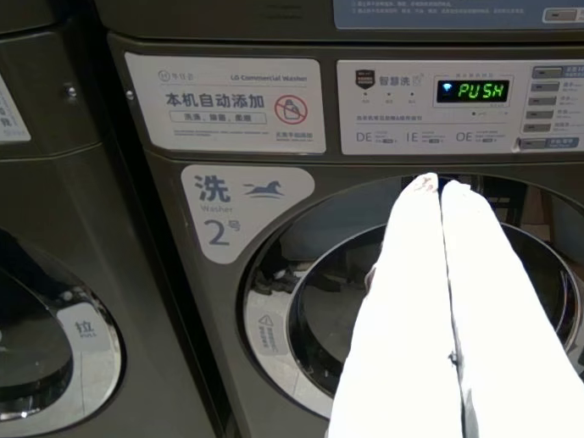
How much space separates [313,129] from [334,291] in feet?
0.855

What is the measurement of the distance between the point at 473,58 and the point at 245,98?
0.224 meters

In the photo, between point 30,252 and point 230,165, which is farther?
point 30,252

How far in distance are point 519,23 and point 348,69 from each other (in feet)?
0.527

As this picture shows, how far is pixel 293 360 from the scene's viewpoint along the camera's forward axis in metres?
0.835

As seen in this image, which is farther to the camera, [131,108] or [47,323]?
[47,323]

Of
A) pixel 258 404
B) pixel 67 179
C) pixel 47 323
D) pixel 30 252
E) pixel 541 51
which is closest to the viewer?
pixel 541 51

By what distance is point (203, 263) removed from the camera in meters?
0.736

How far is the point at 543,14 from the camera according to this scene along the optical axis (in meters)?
0.469

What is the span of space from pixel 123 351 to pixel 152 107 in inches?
17.45

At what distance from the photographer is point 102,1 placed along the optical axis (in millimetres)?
540

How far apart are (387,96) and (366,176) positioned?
0.327ft

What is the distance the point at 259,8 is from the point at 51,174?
1.060 ft

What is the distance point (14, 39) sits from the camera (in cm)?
58.4

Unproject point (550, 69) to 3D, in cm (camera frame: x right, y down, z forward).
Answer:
(24.6, -14.4, 50.0)

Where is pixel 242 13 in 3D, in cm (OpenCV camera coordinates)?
(-4.0, -18.2, 51.3)

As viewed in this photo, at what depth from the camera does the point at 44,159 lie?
2.183 feet

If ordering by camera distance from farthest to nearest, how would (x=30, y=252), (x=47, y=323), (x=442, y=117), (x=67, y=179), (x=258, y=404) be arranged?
(x=258, y=404) → (x=47, y=323) → (x=30, y=252) → (x=67, y=179) → (x=442, y=117)

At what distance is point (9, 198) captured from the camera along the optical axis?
70.5cm

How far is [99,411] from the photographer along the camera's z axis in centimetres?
99.6

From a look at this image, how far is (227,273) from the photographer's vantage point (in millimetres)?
740

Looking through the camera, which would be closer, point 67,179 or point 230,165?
point 230,165

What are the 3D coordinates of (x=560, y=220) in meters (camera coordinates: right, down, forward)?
(0.324, 0.001, 0.628)
